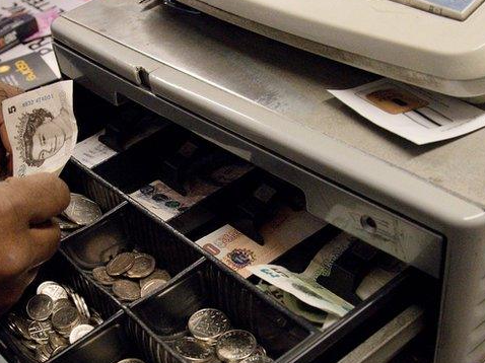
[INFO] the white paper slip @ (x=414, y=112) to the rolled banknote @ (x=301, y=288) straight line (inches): 4.5
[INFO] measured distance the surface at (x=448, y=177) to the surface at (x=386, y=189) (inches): 1.2
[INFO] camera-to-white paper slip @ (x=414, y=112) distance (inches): 19.3
